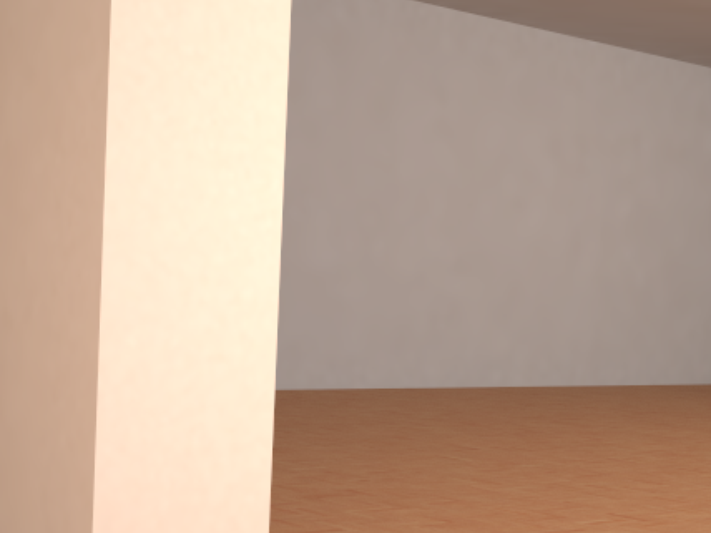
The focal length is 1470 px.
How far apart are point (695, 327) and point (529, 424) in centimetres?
722

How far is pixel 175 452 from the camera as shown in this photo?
4718 mm

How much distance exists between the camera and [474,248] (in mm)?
15978

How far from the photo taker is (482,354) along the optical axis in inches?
634

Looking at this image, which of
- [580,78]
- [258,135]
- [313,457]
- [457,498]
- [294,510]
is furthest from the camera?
[580,78]

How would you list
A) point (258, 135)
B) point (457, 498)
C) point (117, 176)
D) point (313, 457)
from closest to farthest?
point (117, 176), point (258, 135), point (457, 498), point (313, 457)

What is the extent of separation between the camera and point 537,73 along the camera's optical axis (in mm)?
16518

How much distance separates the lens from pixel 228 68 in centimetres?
482

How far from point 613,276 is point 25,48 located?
1313 cm

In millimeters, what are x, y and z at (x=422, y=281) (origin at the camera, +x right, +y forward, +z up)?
(711, 15530, -159)

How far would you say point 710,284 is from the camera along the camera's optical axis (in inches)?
731

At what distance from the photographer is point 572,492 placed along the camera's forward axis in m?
7.84

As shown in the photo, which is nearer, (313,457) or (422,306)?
(313,457)

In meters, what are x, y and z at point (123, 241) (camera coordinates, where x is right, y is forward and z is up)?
(-0.70, 4.59, 0.07)

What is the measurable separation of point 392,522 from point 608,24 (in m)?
10.4

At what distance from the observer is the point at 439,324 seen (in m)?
15.7

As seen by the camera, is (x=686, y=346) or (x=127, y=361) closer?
(x=127, y=361)

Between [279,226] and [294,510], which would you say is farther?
[294,510]

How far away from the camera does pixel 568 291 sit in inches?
666

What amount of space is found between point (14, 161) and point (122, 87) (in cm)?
64

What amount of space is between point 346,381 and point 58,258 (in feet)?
33.7

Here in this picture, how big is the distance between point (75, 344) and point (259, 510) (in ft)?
2.73

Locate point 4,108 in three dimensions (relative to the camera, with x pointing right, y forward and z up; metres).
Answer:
(-1.17, 5.09, 0.52)
